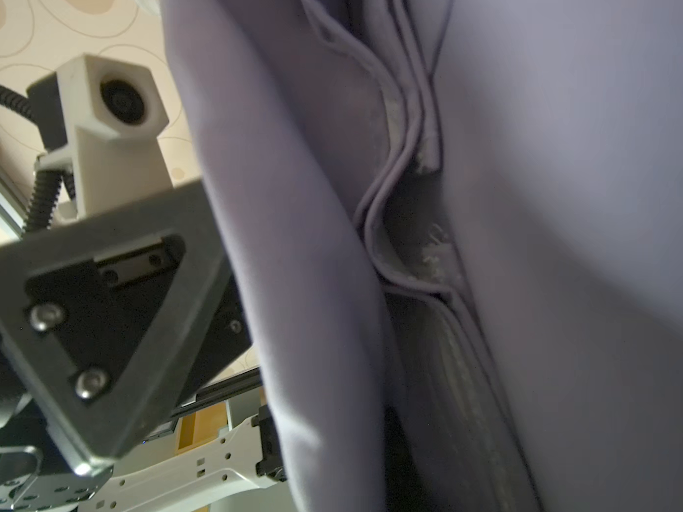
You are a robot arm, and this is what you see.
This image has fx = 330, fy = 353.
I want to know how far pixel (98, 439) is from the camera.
9.4 centimetres.

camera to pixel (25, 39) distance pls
The camera is 40.2 centimetres from pixel (25, 39).

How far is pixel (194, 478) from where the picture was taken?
Estimated at 37.6 centimetres.

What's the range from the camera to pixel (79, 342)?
Depth: 9.9 centimetres.

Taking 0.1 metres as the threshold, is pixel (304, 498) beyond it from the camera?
No.

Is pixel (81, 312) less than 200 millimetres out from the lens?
Yes.

